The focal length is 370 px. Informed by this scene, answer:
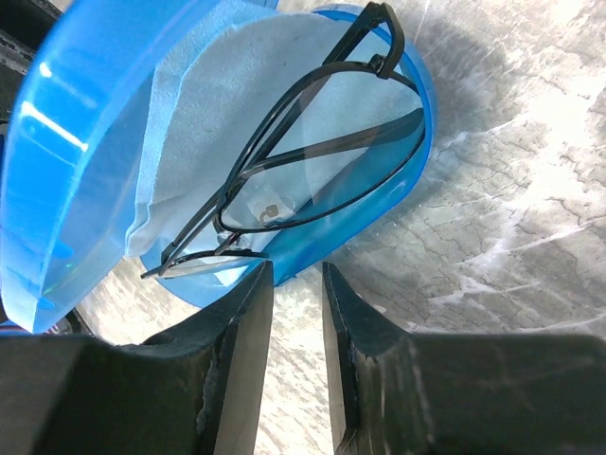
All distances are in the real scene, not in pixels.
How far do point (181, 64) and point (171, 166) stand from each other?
1.23 inches

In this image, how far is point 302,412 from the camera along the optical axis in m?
0.205

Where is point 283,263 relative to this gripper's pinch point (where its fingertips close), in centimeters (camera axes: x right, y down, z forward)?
(-0.5, -0.3, 0.1)

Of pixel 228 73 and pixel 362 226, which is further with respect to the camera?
pixel 362 226

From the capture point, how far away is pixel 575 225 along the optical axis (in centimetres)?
9.3

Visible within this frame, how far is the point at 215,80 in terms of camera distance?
0.083 meters

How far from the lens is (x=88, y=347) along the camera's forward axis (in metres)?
0.034

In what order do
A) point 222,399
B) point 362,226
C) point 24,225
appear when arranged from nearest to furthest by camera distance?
point 222,399 → point 24,225 → point 362,226

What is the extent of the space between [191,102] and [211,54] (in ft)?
0.044

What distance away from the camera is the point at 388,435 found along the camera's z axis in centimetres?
4.3

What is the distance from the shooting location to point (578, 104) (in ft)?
0.279

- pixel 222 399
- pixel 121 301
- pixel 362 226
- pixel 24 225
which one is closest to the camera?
pixel 222 399

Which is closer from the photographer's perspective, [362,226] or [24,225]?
[24,225]

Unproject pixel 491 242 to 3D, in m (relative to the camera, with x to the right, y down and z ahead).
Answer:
(0.053, 0.005, 0.108)

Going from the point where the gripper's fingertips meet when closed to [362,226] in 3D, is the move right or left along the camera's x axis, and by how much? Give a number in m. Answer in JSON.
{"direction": "right", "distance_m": 0.023}

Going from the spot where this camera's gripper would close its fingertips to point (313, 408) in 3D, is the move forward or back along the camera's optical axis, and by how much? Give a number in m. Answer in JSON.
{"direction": "forward", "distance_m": 0.047}

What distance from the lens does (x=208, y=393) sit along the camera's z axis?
0.061m

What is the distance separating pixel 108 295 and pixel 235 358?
1.067 ft

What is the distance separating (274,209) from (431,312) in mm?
65

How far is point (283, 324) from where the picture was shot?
7.37 inches

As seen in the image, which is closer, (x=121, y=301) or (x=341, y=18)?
(x=341, y=18)

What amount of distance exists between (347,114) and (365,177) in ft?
0.072

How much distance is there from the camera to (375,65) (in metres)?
0.087

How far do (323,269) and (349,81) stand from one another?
7.6cm

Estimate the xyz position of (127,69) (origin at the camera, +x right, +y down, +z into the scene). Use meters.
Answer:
(-0.036, -0.031, 0.072)

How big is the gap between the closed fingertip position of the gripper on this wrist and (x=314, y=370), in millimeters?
64

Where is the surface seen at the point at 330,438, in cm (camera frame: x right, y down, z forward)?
(1.1, 11.3, 19.6)
